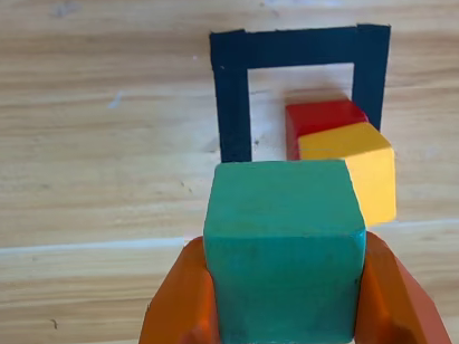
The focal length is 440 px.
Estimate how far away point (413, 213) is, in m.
0.31
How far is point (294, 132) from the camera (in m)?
0.23
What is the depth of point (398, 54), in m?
0.26
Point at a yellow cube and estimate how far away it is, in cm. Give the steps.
Position in the image: (361, 144)
Edge pixels: (326, 130), (394, 200)
Size in the image = sqrt((394 - 326)^2 + (200 - 130)^2) = 98 px
Actual size: about 4.8 cm
Depth = focal length * actual size / size in the image = 440 * 4.8 / 98 = 21.6 cm
